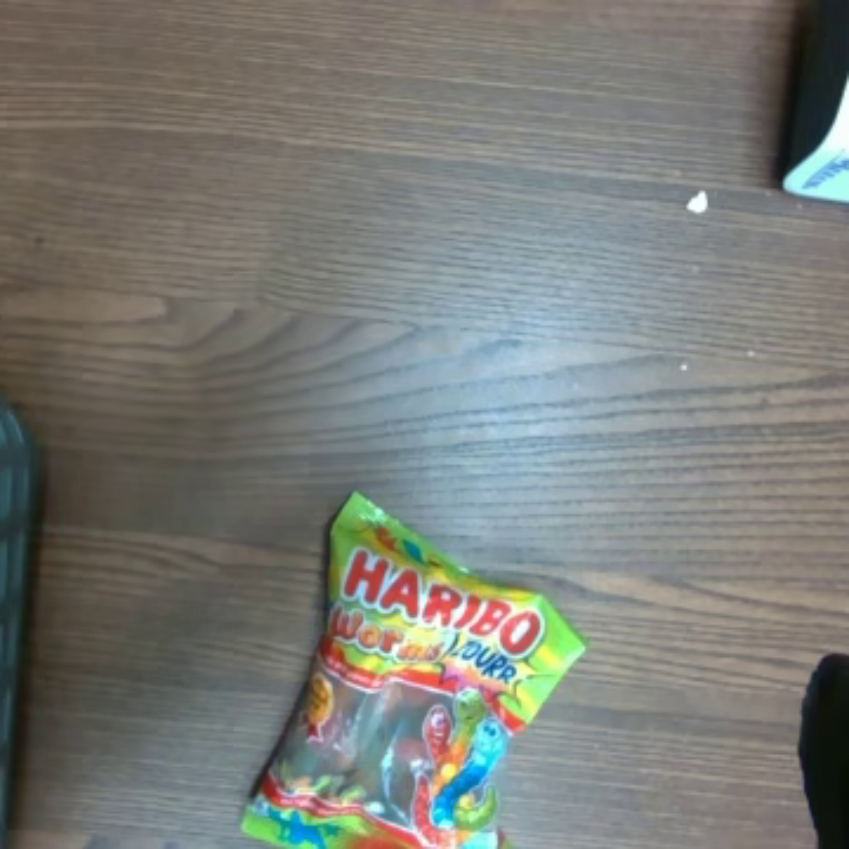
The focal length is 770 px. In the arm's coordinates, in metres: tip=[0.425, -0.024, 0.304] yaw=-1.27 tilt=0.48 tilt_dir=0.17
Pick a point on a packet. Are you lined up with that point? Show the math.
Packet: at (449, 649)
Going straight down, the gripper lands at: (347, 502)
Gap right in the image ≈ 0.050 m
Gap up in the image ≈ -0.069 m
Image right, in the arm's axes = (cos(yaw), sin(yaw)) = (cos(-1.27), sin(-1.27)) = (0.296, -0.955)
Image up, in the arm's axes = (-sin(yaw), cos(yaw)) = (0.955, 0.296)
Move = gap right × image right + gap up × image up = 0.050 × (0.296, -0.955) + (-0.069) × (0.955, 0.296) = (-0.051, -0.068) m
New position = tip + move = (0.425, -0.024) + (-0.051, -0.068) = (0.374, -0.092) m
Distance to move = √((-0.051)² + (-0.068)²) = 0.085 m
Lined up (within 0.02 m)? 0.085 ≥ 0.02, so no
